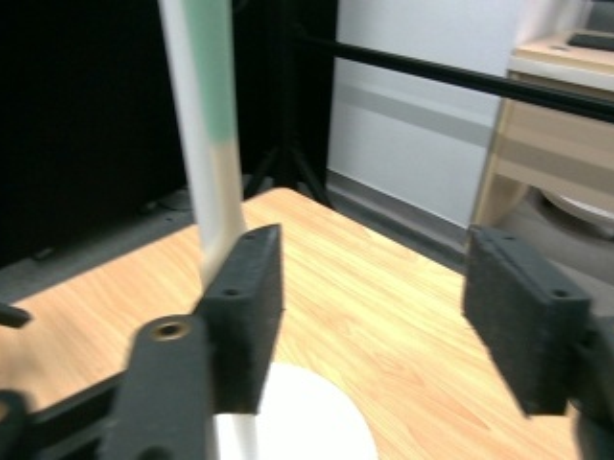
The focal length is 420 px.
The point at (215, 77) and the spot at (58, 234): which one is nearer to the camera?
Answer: the point at (215, 77)
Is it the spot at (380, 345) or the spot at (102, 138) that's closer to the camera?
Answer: the spot at (380, 345)
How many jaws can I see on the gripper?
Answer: There are two jaws visible.
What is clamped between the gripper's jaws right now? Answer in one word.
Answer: Nothing
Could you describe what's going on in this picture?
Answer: A dark gripper hovers over a light wooden table with a round white item on it. A blurry upright stick, mint green at the top and beige lower down, stands near the left side. Behind the table are a black backdrop, a black bar and some pale furniture.
